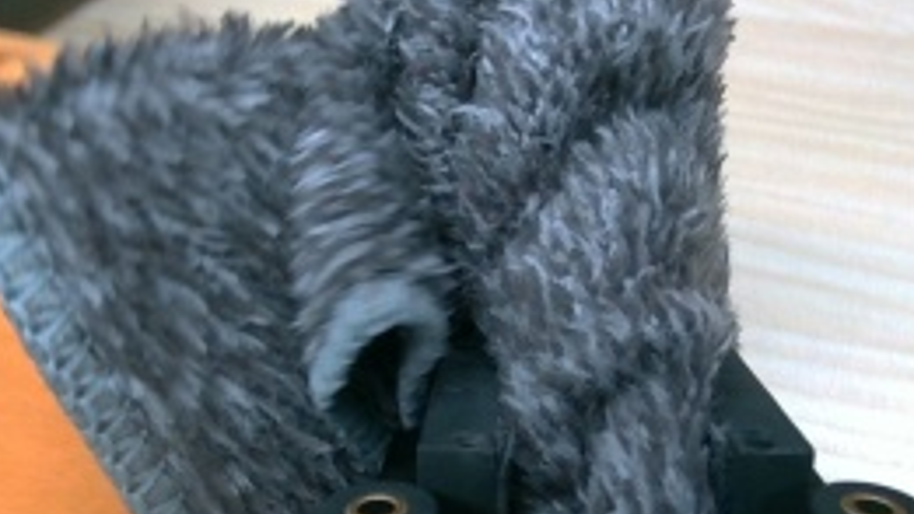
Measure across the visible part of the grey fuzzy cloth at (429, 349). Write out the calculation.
Real size ≈ 7.8 cm
Edge pixels: (49, 378), (734, 327)
Size in the image = sqrt((734 - 49)^2 + (378 - 327)^2) = 687 px
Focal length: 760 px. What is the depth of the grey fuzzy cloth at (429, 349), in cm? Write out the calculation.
Distance = focal length * real size / size in the image = 760 * 7.8 / 687 = 8.6 cm
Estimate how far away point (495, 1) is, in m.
0.09
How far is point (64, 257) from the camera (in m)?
0.09
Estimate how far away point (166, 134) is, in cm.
9.1
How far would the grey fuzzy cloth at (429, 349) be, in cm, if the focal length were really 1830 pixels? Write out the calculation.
Distance = focal length * real size / size in the image = 1830 * 7.8 / 687 = 20.8 cm
